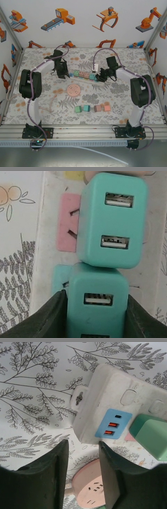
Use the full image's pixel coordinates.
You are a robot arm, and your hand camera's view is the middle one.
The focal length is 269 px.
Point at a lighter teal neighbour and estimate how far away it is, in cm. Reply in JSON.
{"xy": [115, 227], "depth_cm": 12.1}
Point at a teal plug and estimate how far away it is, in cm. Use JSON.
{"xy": [95, 306], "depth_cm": 12.2}
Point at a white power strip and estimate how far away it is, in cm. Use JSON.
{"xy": [162, 205], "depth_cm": 17.5}
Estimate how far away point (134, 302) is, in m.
0.125
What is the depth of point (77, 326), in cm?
12.2
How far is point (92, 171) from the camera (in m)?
0.133
